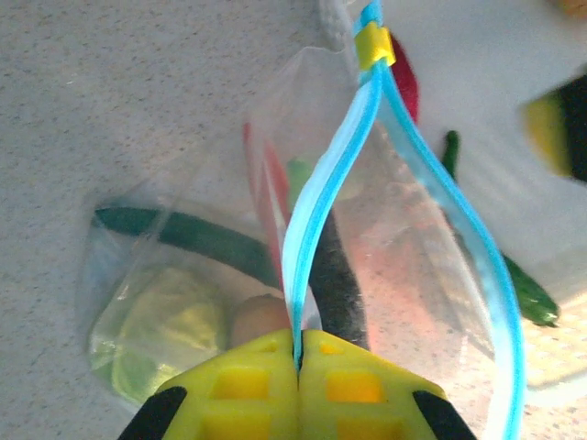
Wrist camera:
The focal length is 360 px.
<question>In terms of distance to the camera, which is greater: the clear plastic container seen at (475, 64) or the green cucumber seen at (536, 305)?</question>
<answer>The clear plastic container</answer>
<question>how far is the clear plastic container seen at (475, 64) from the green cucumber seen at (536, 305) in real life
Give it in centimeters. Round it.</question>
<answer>Roughly 20 centimetres</answer>
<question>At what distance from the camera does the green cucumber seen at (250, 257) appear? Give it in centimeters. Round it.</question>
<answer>Roughly 30 centimetres</answer>
